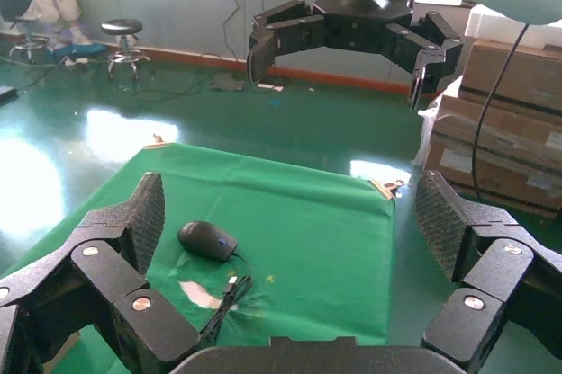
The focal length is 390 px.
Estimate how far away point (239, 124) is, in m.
3.003
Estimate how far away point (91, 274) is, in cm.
9.5
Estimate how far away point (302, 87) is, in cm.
358.1
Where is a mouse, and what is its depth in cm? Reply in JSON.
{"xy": [206, 240], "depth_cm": 66.7}
